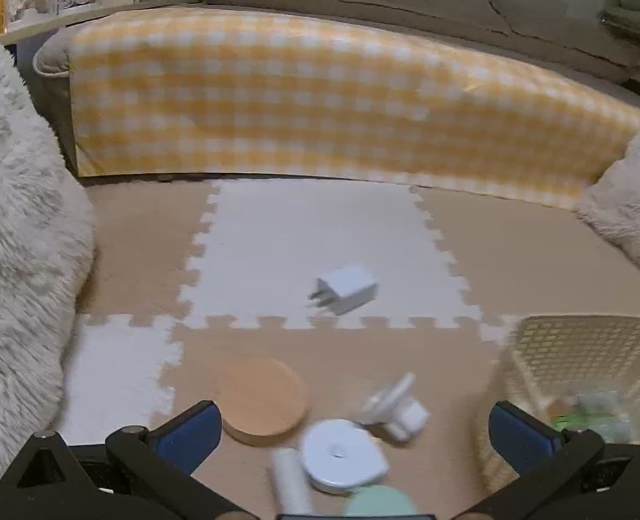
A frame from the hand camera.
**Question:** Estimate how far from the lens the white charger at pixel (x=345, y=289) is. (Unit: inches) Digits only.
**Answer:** 14.5

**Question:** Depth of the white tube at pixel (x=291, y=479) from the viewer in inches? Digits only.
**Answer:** 8.7

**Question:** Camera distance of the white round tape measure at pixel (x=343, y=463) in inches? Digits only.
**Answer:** 9.4

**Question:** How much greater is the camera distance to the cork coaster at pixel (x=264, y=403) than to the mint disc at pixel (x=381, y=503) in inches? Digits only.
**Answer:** 2.1

